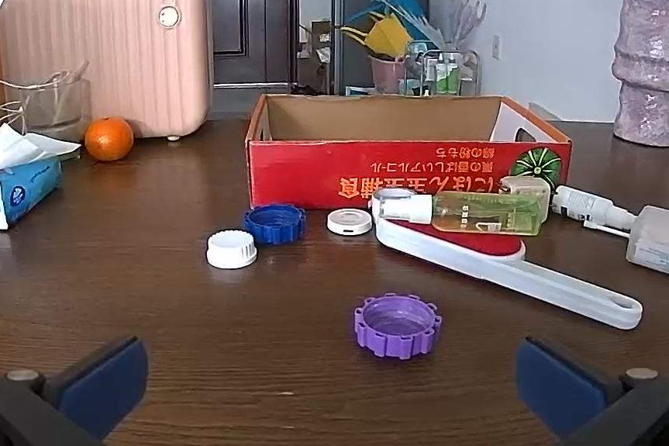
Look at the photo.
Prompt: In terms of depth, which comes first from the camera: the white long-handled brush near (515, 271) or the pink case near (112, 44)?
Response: the white long-handled brush

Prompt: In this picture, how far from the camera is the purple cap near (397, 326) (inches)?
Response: 14.7 in

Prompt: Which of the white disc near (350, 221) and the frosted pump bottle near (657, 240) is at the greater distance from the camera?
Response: the white disc

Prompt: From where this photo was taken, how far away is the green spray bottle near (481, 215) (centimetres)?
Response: 44.3 cm

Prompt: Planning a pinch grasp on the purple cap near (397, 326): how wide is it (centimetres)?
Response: 5.5 cm

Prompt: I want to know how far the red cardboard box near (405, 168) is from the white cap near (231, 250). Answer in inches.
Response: 7.7 in

